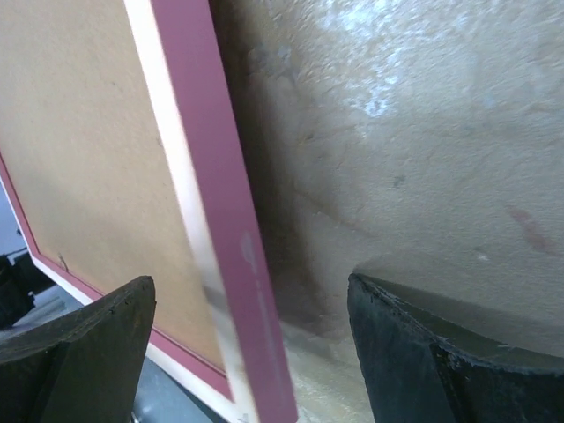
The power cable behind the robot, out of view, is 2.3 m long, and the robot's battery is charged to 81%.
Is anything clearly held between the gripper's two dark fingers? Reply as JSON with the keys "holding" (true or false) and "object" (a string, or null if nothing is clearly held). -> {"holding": false, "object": null}
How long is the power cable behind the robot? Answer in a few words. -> 2.3 m
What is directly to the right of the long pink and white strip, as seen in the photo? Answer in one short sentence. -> A worn greyish surface is directly to the right of the strip.
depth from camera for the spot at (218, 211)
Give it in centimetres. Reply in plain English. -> From the viewpoint of this photo, the spot at (218, 211) is 13.3 cm away.
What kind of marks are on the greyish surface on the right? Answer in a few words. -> Pale specks and scuffs
